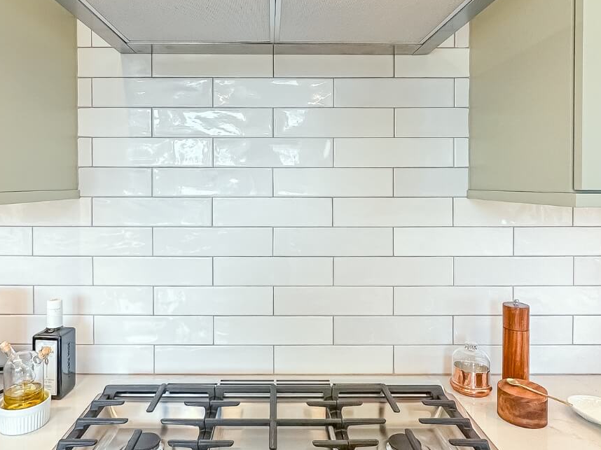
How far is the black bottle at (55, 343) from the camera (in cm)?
126.6
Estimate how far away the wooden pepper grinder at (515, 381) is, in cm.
125.8
